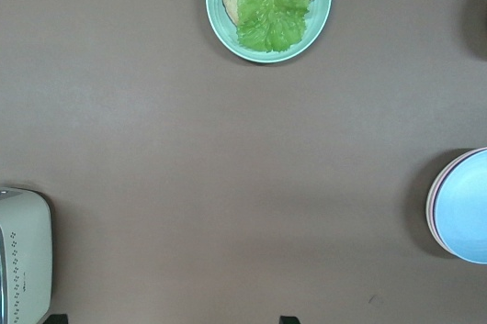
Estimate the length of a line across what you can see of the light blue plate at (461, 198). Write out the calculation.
Physical size ≈ 16.3 cm
Edge pixels: (460, 162), (460, 257)
Size in pixels = 257 − 162 = 95 px
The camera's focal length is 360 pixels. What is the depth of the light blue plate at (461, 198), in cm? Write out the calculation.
Depth = focal length × physical size ÷ size in pixels = 360 × 16.3 ÷ 95 = 61.8 cm
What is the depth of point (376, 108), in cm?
60.8
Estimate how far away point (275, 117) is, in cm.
61.3
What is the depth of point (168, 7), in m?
0.586
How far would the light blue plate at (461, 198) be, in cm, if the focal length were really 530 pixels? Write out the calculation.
Depth = focal length × physical size ÷ size in pixels = 530 × 16.3 ÷ 95 = 90.9 cm
